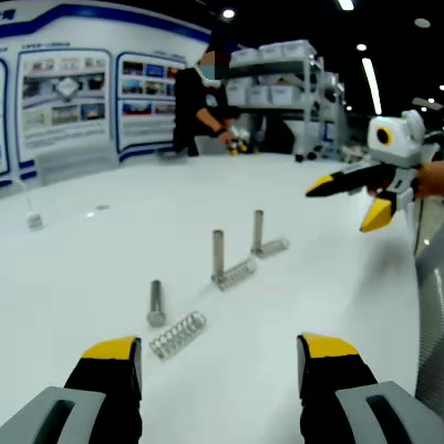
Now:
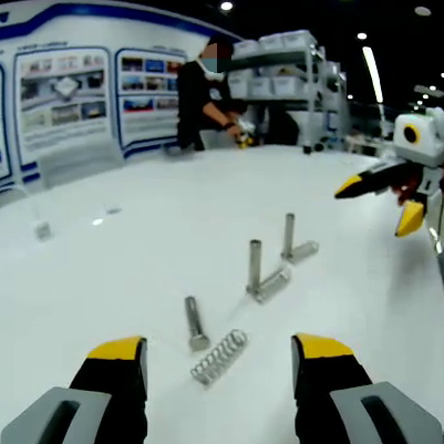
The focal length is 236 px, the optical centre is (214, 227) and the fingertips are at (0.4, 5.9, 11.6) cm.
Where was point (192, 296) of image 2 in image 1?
[158, 280]
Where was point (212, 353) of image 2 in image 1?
[170, 331]
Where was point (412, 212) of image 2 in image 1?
[379, 208]
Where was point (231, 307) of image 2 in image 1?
[195, 292]
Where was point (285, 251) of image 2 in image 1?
[254, 247]
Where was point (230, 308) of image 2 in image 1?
[194, 293]
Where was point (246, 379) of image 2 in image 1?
[206, 358]
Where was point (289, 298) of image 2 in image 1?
[253, 288]
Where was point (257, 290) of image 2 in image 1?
[220, 278]
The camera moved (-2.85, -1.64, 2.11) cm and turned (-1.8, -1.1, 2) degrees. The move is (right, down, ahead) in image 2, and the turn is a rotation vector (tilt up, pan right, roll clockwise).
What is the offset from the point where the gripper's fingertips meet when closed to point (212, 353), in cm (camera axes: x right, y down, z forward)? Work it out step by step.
In image 1: (170, 331)
Lens distortion: too large to triangulate
Estimated depth ≈ 16.0 cm
Right of the camera ≈ -0.2 cm
Down from the camera ≈ 9.5 cm
From the fingertips = (right, down, depth) − fingertips = (-0.2, 9.5, 16.0) − (0.4, 5.9, 11.6) = (-0.6, 3.6, 4.4) cm
Is that point where the fingertips would close? no
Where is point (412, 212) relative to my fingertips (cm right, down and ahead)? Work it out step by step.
In image 1: (379, 208)
Lens distortion: too large to triangulate
Estimated depth ≈ 18.2 cm
Right of the camera ≈ 20.7 cm
Down from the camera ≈ -1.7 cm
From the fingertips = (right, down, depth) − fingertips = (20.7, -1.7, 18.2) − (0.4, 5.9, 11.6) = (20.3, -7.6, 6.6) cm
Is that point where the fingertips would close? no
